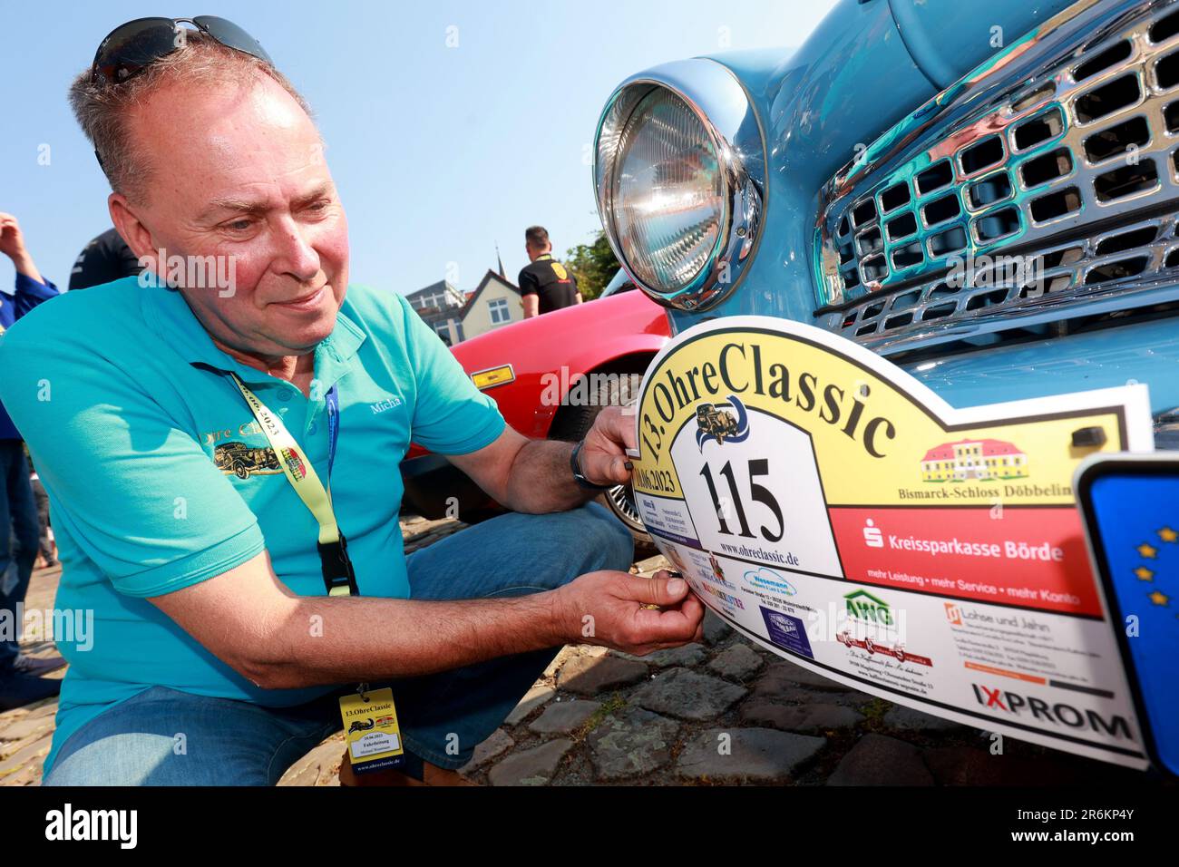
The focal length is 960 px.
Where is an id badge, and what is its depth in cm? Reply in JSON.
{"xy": [372, 730], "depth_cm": 80.6}
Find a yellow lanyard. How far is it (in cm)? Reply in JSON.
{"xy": [307, 494], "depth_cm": 76.9}
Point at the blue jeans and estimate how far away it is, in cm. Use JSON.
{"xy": [421, 702], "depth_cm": 87.0}
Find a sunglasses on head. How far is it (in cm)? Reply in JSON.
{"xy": [163, 42], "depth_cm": 73.7}
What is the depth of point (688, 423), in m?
0.585
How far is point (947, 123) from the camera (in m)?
0.583
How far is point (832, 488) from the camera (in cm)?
51.2
